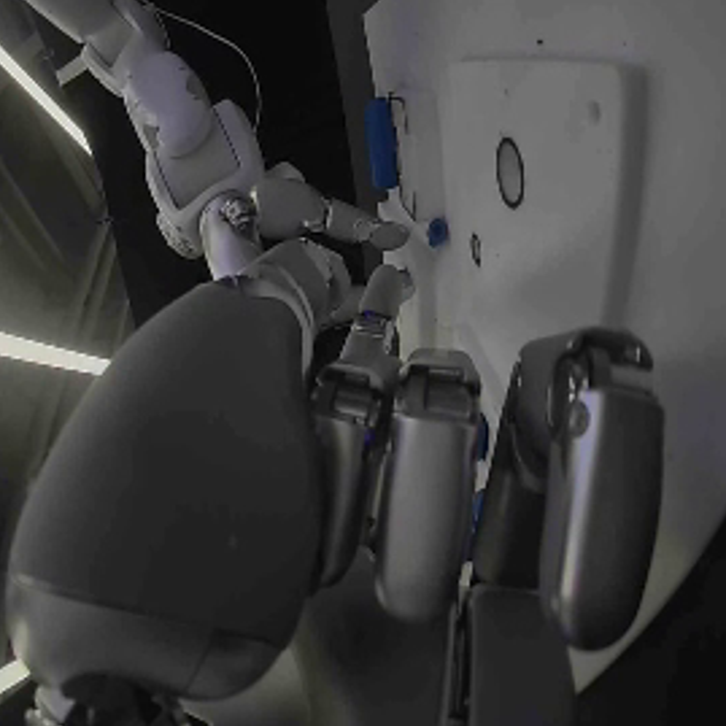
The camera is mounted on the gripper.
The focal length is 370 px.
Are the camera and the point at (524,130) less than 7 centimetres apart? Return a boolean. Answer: False
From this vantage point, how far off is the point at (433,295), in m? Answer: 0.29
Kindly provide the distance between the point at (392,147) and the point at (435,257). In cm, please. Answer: 8
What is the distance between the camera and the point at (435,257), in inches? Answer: 11
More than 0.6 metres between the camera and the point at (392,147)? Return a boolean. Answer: False
